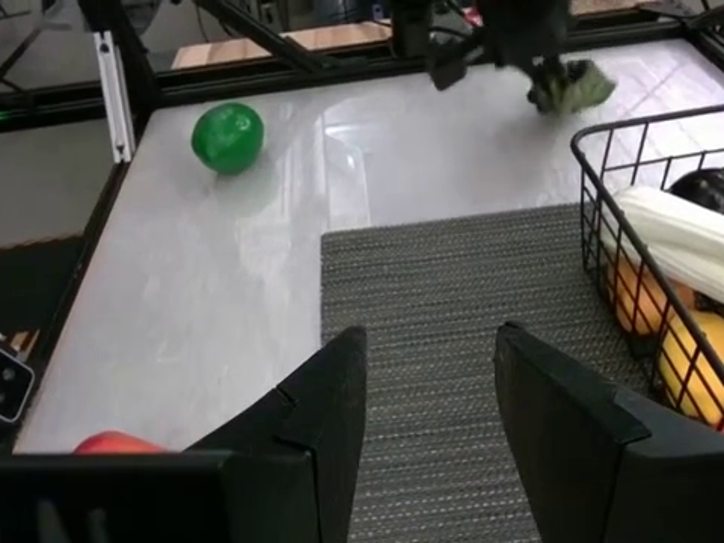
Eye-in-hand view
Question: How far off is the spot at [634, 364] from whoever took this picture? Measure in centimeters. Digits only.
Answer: 34.1

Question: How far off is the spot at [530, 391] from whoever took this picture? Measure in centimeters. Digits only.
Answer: 8.1

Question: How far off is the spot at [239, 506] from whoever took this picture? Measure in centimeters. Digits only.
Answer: 4.0

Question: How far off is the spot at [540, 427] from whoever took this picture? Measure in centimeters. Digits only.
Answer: 7.8

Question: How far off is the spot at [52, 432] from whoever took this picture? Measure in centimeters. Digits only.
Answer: 37.4

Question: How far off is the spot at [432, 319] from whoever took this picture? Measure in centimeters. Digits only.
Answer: 39.1

